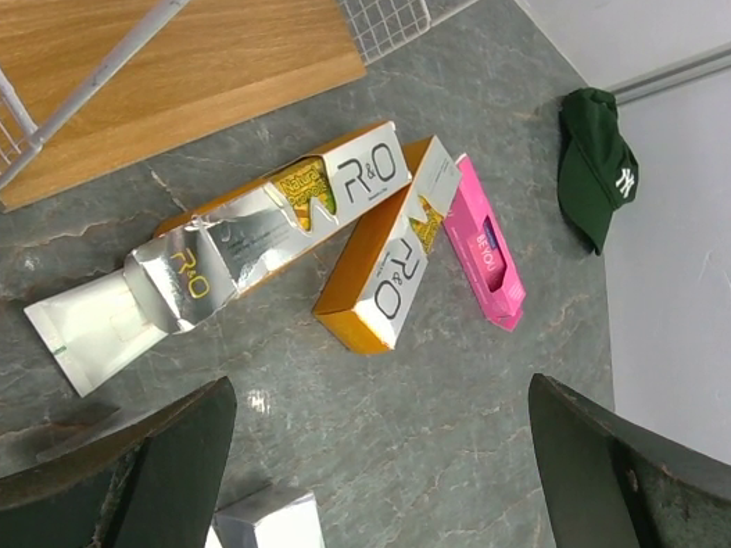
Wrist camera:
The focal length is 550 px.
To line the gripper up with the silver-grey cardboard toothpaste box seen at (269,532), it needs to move 0.061 m left.
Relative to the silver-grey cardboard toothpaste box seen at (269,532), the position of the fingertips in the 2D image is higher.
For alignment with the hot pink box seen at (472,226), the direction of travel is right.
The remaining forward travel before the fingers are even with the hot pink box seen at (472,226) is 0.309 m.
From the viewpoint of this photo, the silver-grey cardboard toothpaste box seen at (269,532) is 0.292 m away.
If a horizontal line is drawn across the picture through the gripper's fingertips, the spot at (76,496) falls below it.
